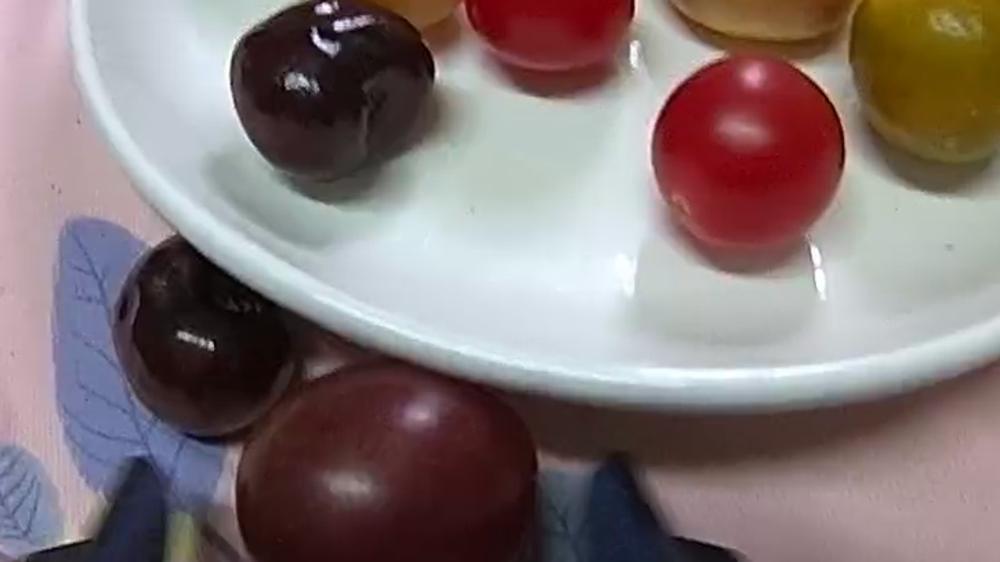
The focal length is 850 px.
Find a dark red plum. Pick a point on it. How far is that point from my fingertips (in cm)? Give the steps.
Where the fingertips would meet: pixel (390, 490), depth ≈ 12.9 cm
Dark red plum: pixel (388, 501), depth ≈ 9.7 cm
Ahead = object depth − fingertip depth = 9.7 − 12.9 = -3.2 cm
Right of the fingertips ≈ -0.1 cm
Down from the fingertips ≈ -0.8 cm
Total distance = √(ahead² + right² + down²) = √((-3.2)² + (-0.1)² + (-0.8)²) = 3.3 cm
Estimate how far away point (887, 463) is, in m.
0.117
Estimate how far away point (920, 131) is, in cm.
12.5
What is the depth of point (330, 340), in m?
0.147
